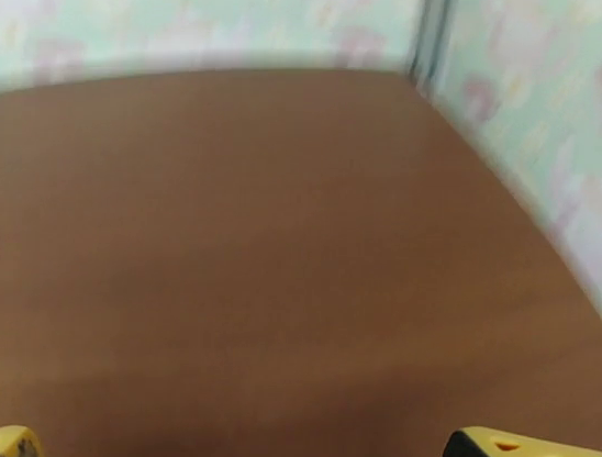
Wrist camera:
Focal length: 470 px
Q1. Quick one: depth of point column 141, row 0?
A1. Roughly 38.5 centimeters

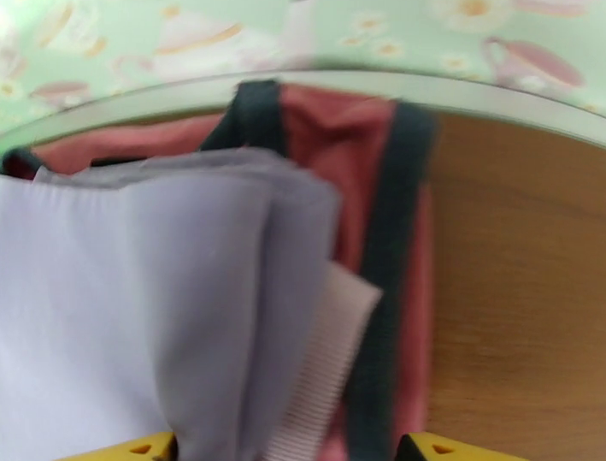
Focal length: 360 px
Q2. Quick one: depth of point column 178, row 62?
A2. Roughly 19.2 centimeters

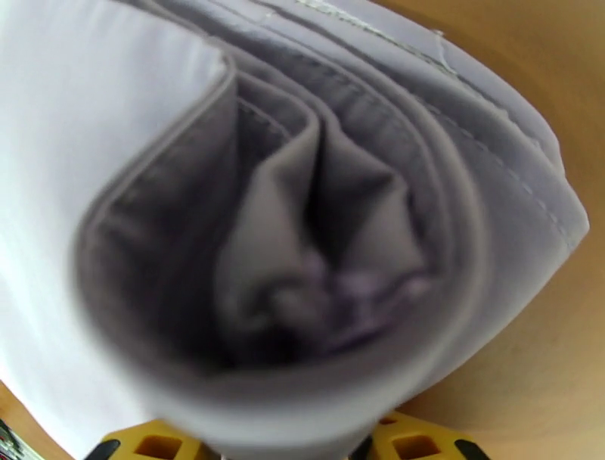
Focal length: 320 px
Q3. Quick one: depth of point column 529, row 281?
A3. Roughly 6.8 centimeters

